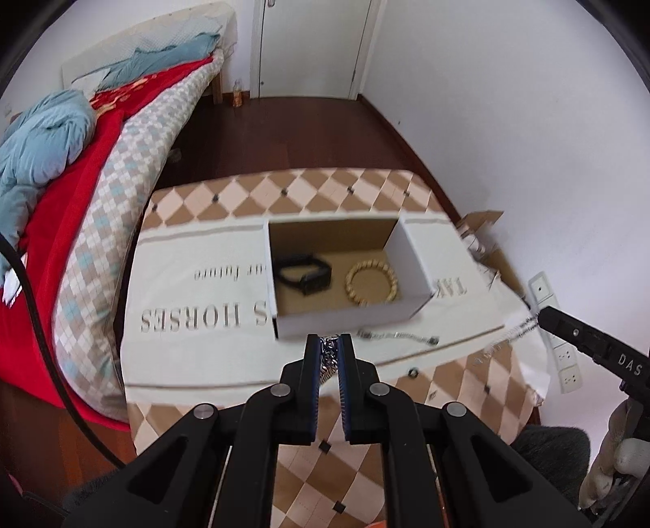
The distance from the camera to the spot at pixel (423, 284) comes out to 0.282 m.
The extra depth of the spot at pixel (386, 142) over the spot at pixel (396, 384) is 1.193 m.
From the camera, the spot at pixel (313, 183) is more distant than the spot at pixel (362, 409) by 0.365 m.
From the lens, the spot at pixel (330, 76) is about 1.613 m away.
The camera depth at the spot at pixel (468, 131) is 0.850 m.
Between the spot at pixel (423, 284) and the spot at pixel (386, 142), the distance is 1.515 m.
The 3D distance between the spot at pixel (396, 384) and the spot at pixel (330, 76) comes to 2.250 m.
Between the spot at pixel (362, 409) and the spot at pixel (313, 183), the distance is 0.422 m.
